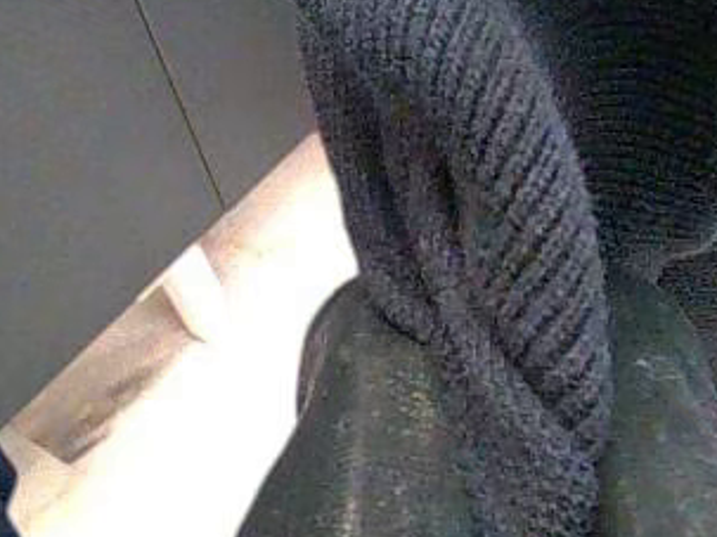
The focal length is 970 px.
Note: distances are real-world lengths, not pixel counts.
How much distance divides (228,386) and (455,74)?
935 mm

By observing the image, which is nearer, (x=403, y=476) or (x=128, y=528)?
(x=403, y=476)

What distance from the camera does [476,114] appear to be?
0.062 m

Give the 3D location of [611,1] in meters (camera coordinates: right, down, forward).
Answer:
(0.020, -0.021, 0.074)

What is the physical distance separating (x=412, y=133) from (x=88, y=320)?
0.735 m

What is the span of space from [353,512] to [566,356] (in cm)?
1.7

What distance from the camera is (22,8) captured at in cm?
61.2

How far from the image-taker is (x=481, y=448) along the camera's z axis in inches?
2.42

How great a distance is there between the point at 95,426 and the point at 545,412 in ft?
3.156

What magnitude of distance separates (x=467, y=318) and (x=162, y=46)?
667 millimetres

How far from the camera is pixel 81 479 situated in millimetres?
939

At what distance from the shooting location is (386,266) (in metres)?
0.071

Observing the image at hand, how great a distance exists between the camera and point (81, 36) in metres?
0.650

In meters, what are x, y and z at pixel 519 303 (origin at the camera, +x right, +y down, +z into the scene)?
(0.011, 0.002, 0.061)

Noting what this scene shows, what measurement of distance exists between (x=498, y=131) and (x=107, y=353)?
1.005 metres

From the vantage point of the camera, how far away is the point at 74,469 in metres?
0.945

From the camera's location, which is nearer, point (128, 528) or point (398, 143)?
point (398, 143)

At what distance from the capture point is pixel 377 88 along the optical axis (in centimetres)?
6.7

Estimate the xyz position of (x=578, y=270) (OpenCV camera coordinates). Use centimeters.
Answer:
(1.5, 0.0, 6.2)

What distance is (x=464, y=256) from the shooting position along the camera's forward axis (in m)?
0.065
